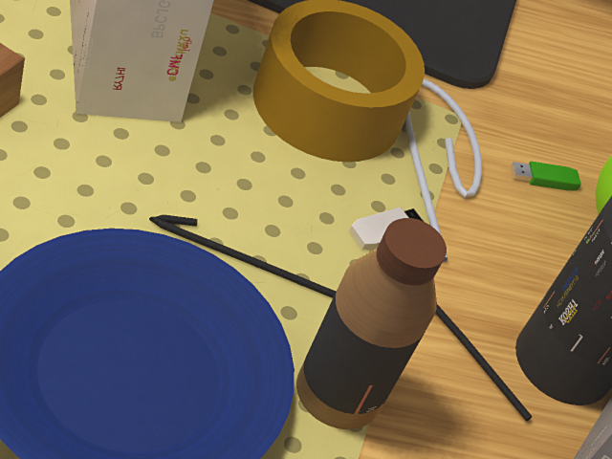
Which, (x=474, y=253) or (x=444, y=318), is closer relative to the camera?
(x=444, y=318)

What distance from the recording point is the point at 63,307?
2.060ft

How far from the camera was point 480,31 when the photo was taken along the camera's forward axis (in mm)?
884

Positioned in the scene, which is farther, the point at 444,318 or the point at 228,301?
the point at 444,318

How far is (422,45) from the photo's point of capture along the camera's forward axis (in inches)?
33.62

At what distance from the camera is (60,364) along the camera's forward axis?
1.991ft

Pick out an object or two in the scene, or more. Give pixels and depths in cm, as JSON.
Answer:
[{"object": "plate", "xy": [138, 352], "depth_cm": 62.4}]

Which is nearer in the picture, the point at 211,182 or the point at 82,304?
the point at 82,304

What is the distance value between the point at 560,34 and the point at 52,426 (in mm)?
528

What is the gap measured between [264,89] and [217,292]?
0.17 m

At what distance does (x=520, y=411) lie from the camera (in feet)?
2.19

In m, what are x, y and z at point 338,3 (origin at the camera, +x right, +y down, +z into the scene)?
(0.021, -0.148, 0.793)

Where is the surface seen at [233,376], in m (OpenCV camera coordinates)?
(-0.037, 0.076, 0.626)

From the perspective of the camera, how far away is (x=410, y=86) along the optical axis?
0.76 m

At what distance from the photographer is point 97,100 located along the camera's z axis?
724 millimetres

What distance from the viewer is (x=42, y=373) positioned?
601mm

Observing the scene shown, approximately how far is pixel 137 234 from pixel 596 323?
24.8cm

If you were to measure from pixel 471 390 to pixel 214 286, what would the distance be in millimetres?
154
